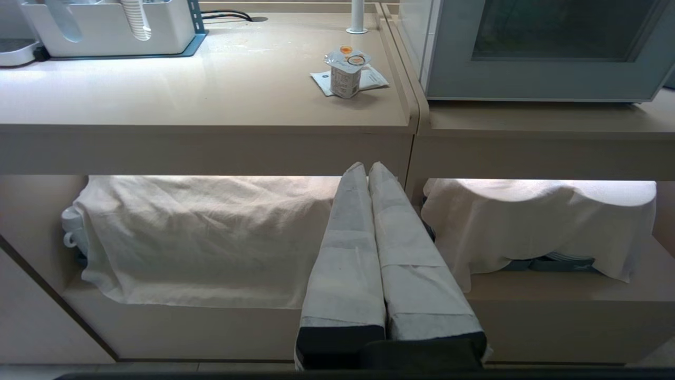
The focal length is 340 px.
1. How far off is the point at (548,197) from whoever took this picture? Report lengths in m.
0.792 metres
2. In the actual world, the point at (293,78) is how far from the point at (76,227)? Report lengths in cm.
65.7 centimetres
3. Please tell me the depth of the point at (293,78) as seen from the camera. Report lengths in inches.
25.8 inches
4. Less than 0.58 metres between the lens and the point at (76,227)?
no
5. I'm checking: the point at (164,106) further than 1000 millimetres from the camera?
no
